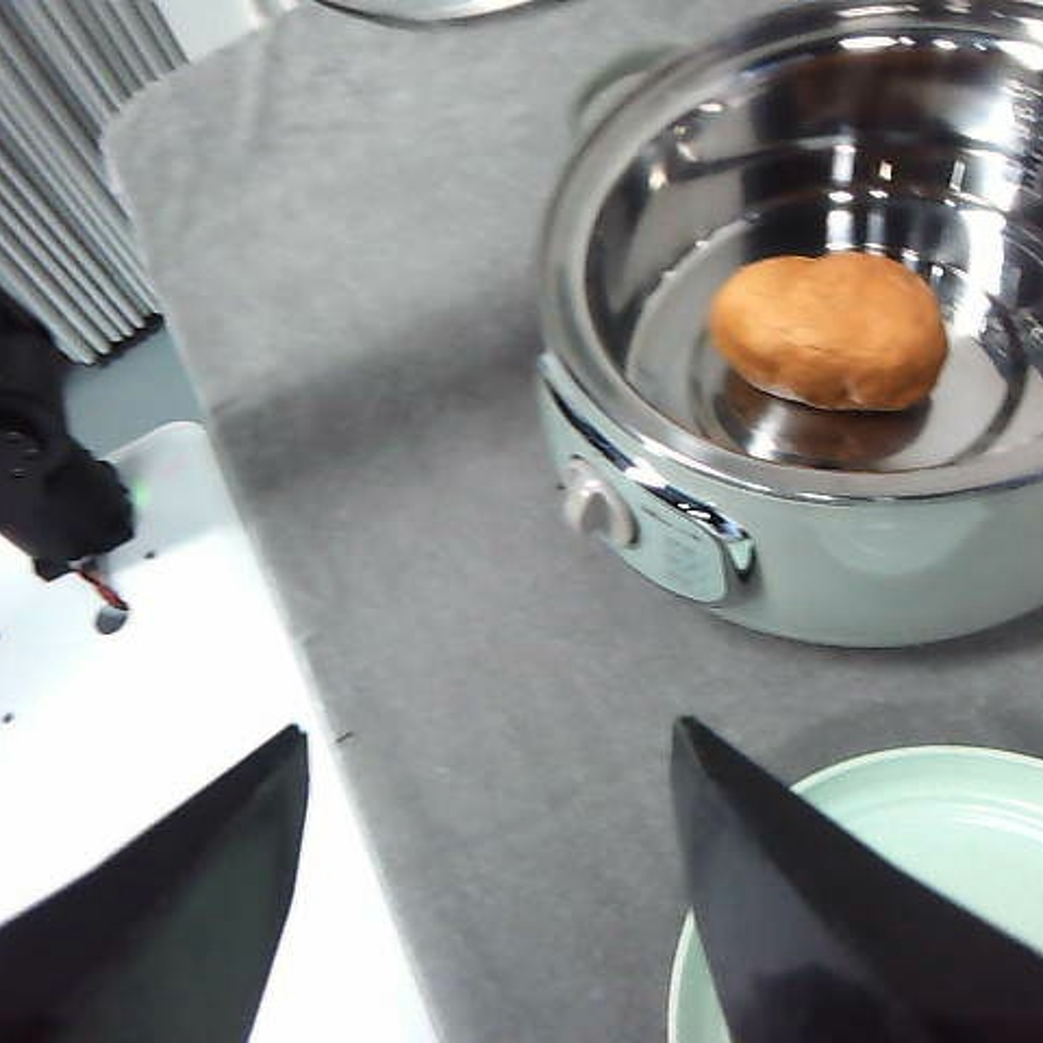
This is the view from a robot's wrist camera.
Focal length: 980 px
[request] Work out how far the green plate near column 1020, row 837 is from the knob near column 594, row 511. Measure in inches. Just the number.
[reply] 7.5
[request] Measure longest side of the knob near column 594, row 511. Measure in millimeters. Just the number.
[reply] 35
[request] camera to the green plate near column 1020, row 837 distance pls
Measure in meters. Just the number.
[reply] 0.354
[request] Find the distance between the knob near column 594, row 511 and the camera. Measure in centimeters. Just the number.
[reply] 36.7
